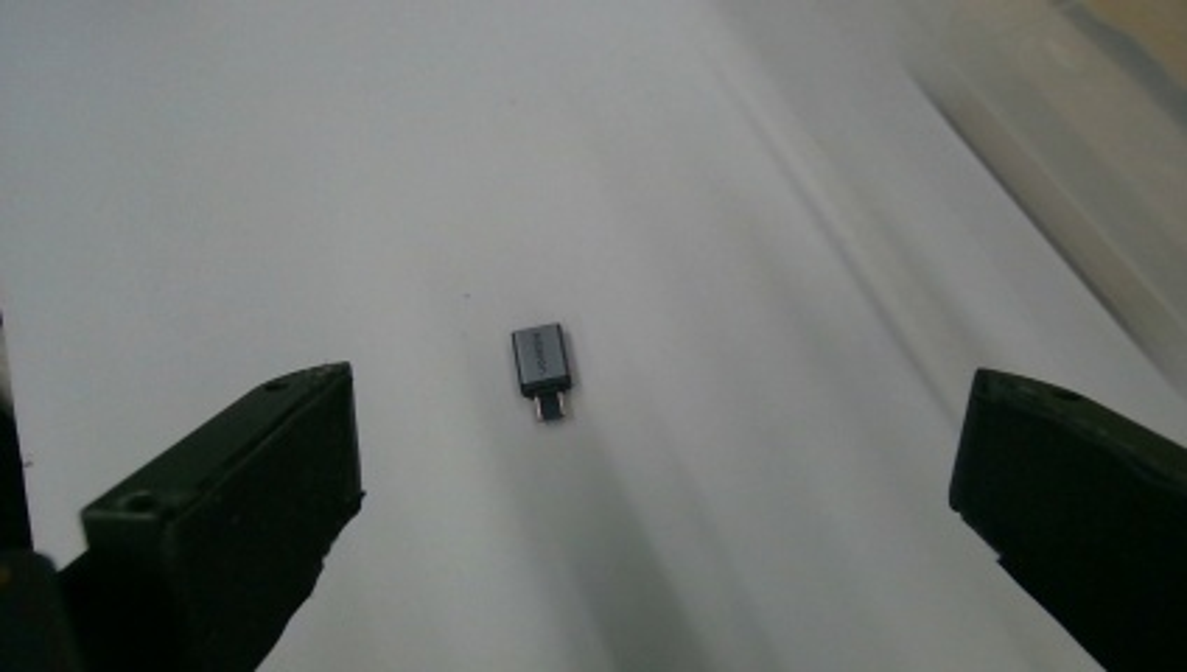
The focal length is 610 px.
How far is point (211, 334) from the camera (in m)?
0.183
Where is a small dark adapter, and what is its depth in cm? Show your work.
Position in the image: (538, 343)
Opposite edges: (536, 329), (551, 418)
Size in pixels = sqrt((551 - 536)**2 + (418 - 329)**2) = 90 px
True size ~ 2.5 cm
Depth = focal length * true size / size in pixels = 610 * 2.5 / 90 = 16.9 cm
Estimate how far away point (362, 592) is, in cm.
15.7
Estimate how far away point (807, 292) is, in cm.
18.2
